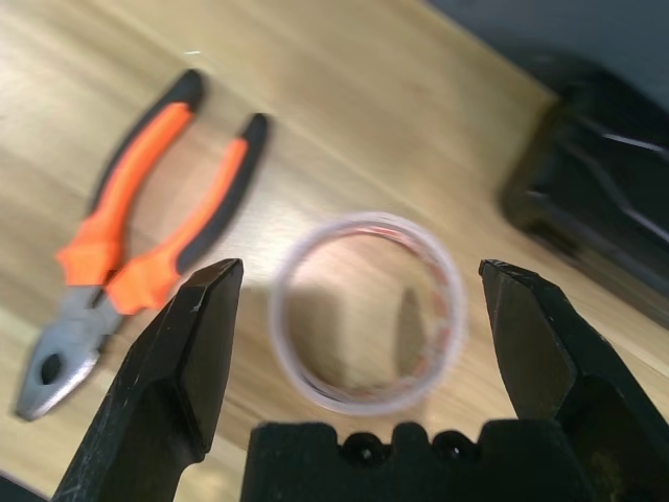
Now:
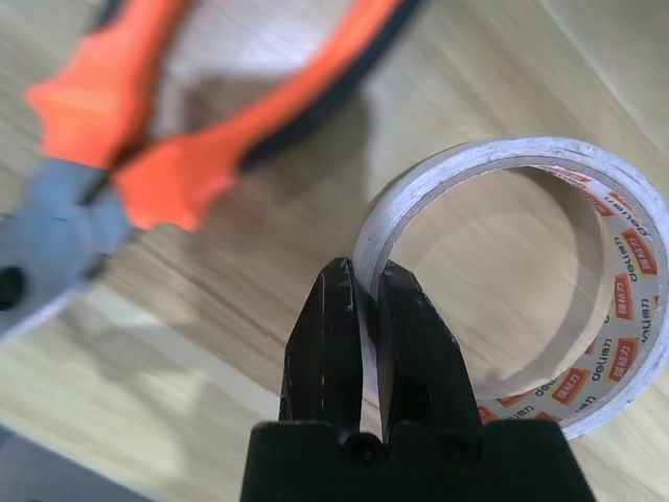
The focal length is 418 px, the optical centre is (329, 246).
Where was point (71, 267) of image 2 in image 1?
[85, 346]
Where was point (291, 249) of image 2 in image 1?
hidden
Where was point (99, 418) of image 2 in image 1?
hidden
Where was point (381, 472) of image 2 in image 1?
on the gripper
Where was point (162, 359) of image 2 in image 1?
hidden
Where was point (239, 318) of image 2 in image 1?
hidden
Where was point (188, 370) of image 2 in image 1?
hidden
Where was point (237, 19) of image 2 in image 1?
[165, 192]
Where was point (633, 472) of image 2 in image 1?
hidden
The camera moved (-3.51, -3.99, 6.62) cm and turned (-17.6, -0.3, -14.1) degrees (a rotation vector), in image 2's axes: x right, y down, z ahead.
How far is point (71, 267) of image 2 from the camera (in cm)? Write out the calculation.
Same point in image 1: (85, 346)
Lens distortion: small
With the camera's turn undone = (85, 346) rotated by (17.6, 0.3, 14.1) degrees = (88, 155)
Disparity in y = 155 - 267 = -112 px
Pixels from centre = 155 - 246 = -91 px
Depth = (focal length * move down - pixels from centre * move ahead) / disparity = (418 * (-3.99) - (-91) * 6.62) / (-112) = (-1667.82 - (-602.42)) / (-112) = -1065.4 / (-112) = 9.5 cm
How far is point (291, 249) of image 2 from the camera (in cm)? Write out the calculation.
Same point in image 1: hidden, so can't triangulate
Depth ≈ 11.1 cm
